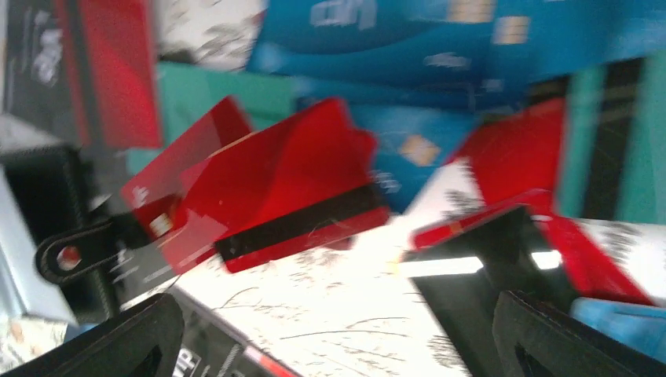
The red VIP card at pixel (x=283, y=192) lies ahead of the gripper tips, along the gripper axis, by 0.057 m.
As shown by the wrist cam, the gripper reaches the red VIP card at pixel (x=283, y=192) in aim by moving up.
The side-to-side move that centers the gripper on the red VIP card at pixel (x=283, y=192) is 0.025 m left.
